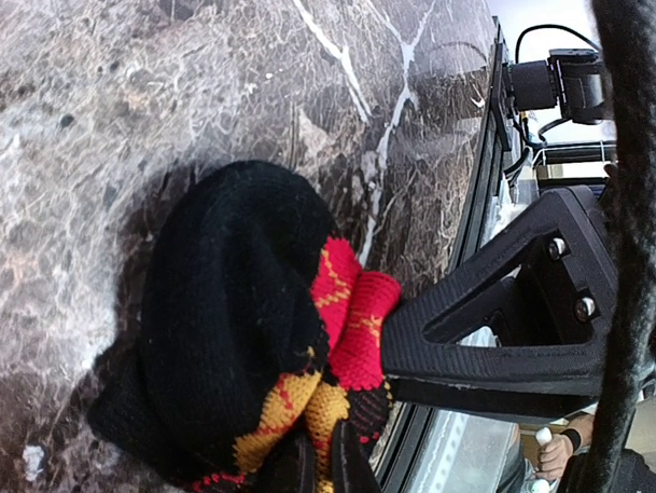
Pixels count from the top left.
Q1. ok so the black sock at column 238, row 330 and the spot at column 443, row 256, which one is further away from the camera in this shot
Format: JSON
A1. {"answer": "spot at column 443, row 256"}

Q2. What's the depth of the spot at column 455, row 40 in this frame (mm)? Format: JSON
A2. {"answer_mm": 257}

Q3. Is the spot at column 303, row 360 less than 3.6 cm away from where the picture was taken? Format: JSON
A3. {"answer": false}

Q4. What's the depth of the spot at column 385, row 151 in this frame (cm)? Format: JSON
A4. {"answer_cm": 15.1}

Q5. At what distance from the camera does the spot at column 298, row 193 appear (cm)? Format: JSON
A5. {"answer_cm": 8.9}

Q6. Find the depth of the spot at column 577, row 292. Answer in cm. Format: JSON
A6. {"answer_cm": 9.6}

